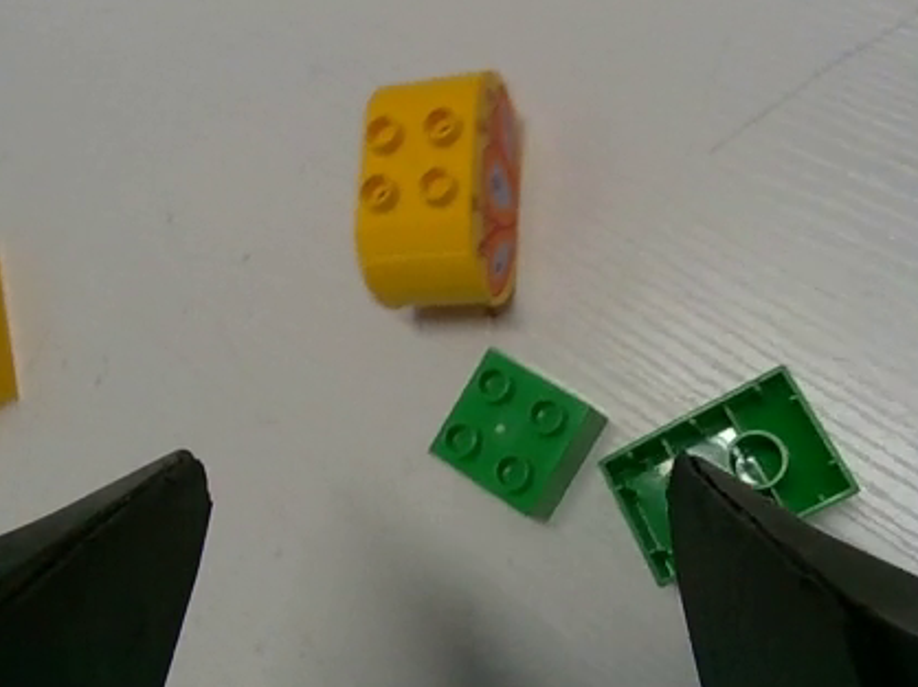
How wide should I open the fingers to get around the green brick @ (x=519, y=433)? approx. 3.4cm
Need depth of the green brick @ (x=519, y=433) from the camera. approx. 21.2cm
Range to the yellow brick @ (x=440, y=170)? approx. 20.9cm
